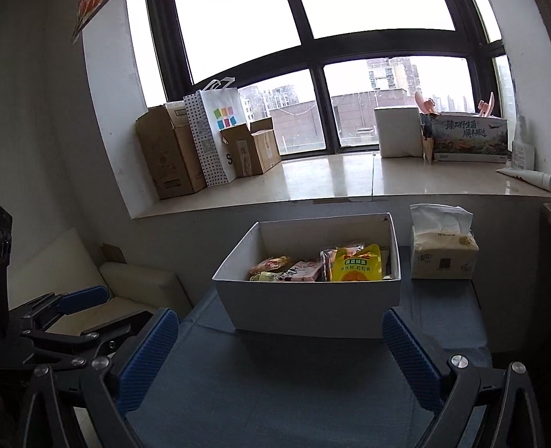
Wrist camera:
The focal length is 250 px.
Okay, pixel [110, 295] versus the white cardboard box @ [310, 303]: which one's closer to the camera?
the white cardboard box @ [310, 303]
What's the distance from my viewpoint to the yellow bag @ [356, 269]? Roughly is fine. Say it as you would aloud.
thirty-seven centimetres
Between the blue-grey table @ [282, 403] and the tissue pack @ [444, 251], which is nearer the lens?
the blue-grey table
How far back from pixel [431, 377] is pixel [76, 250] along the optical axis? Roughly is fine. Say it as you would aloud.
ninety-two centimetres
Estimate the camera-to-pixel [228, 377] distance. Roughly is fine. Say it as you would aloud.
thirty-three centimetres
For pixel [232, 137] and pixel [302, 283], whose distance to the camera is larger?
pixel [232, 137]
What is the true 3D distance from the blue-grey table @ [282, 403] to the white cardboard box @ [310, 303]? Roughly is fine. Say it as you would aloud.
fifteen centimetres
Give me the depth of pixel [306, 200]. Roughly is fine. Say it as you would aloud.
fifty-eight centimetres
